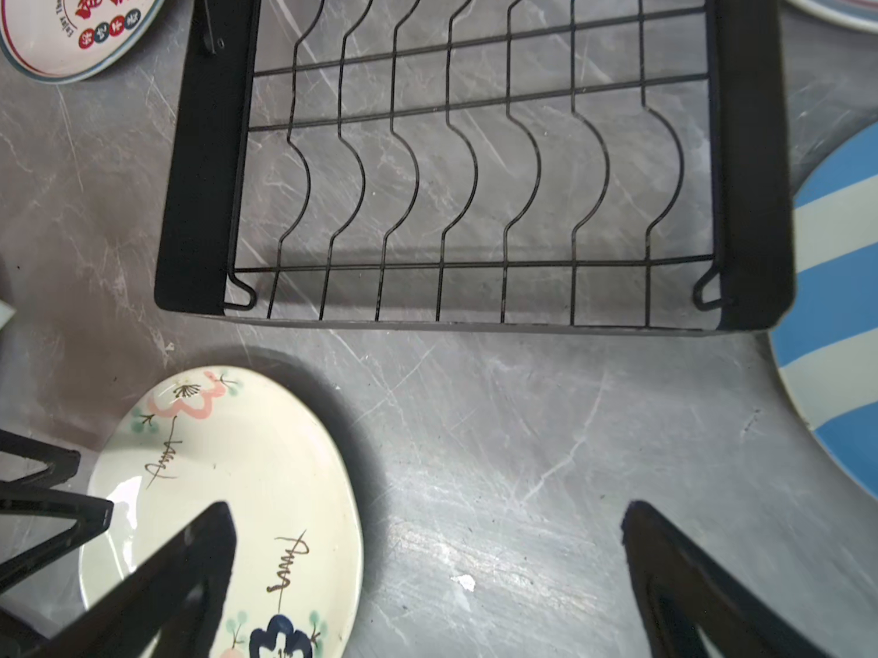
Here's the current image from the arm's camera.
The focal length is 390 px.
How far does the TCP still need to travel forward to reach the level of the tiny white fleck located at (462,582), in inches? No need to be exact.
3 inches
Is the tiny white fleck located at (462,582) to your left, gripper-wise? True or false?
false
